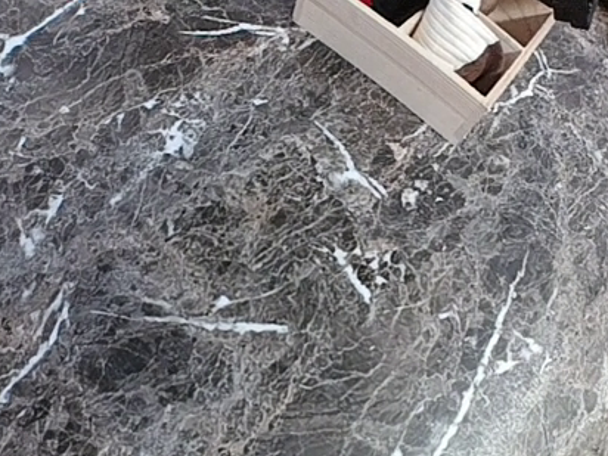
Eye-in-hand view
Distance from camera: which is greater, the point at (266,382) or the point at (319,74)? -> The point at (319,74)
Between the point at (223,350) and the point at (601,70), what's closest to the camera? -> The point at (223,350)
Looking at this photo, is the point at (101,408) farther from the camera than the point at (365,245)? Return a boolean. -> False
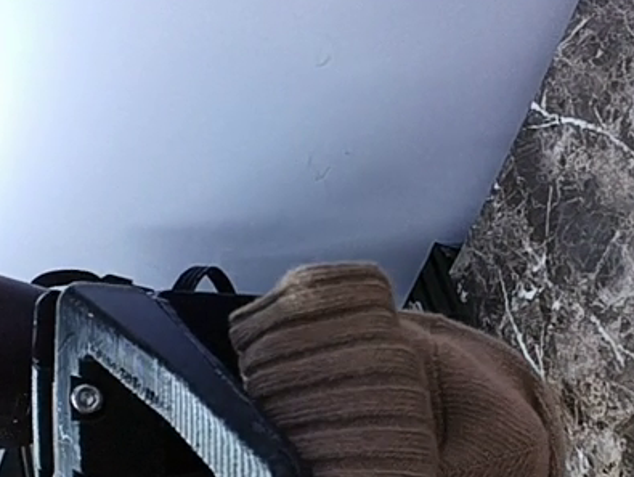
Distance from camera: which is greater, the point at (281,474) or the point at (438,111)? -> The point at (438,111)
Between the point at (386,352) and the point at (56,97), what's closest to the camera? -> The point at (386,352)
Looking at this photo, is the point at (10,437) farther from the camera than the point at (121,187)? Return a boolean. -> False
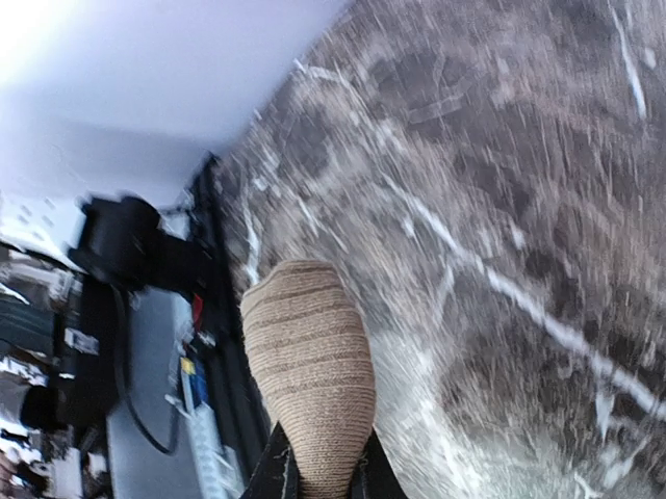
Distance from camera: which is greater, the point at (225,274) or the point at (488,225)? -> The point at (225,274)
Between the point at (385,121) and the point at (305,270), what's closest to the camera? -> The point at (305,270)
Looking at this photo, is the point at (475,139) farther from the camera than the point at (134,444)? Return a boolean. -> False
